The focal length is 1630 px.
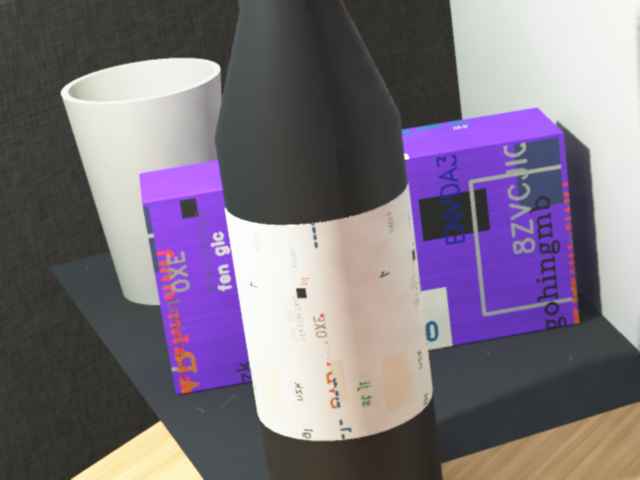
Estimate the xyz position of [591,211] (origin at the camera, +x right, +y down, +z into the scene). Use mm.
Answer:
(113, -12, 678)

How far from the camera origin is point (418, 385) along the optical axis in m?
0.54

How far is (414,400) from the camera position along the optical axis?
0.54 m

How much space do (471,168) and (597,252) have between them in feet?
0.23

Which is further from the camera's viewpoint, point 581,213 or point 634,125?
point 581,213

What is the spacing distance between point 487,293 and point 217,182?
12.1cm

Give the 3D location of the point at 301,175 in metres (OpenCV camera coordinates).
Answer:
(-0.006, -0.020, 0.496)

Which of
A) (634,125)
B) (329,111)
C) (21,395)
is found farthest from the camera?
(21,395)

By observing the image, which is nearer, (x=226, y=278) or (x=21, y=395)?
(x=226, y=278)

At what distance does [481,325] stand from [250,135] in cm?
21.0

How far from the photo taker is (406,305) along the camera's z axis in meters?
0.53

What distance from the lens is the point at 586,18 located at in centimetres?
63.8

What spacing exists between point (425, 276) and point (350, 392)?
6.03 inches

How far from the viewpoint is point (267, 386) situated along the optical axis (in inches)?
21.00

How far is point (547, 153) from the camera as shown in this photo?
65.6 centimetres

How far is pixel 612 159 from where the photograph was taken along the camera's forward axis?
64.0cm

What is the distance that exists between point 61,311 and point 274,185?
539 millimetres

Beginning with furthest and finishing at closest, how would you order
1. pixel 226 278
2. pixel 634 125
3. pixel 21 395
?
pixel 21 395 → pixel 226 278 → pixel 634 125

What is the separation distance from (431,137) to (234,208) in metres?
0.17

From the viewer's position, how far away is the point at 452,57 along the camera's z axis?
4.405ft

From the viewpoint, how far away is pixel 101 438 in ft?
3.46

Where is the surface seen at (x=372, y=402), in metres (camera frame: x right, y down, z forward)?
(0.017, 0.052, 0.524)

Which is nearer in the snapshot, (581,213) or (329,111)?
(329,111)
